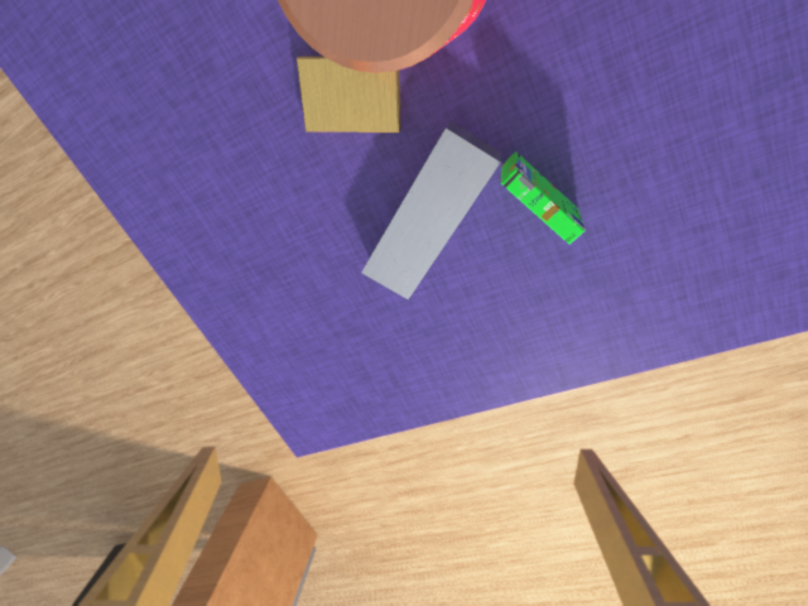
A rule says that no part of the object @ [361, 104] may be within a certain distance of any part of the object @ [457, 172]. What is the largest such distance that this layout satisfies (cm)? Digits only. 2.1
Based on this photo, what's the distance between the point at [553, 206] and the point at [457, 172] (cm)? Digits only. 5.5
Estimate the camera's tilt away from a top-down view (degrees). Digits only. 32
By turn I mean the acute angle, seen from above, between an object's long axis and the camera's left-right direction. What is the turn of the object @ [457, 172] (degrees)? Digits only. 61
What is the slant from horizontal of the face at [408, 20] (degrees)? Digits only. 0
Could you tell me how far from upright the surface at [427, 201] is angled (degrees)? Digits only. 90
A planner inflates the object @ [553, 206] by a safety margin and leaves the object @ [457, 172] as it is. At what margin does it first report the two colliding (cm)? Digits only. 0.5
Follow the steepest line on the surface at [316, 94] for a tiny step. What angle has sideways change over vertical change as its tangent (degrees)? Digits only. 90
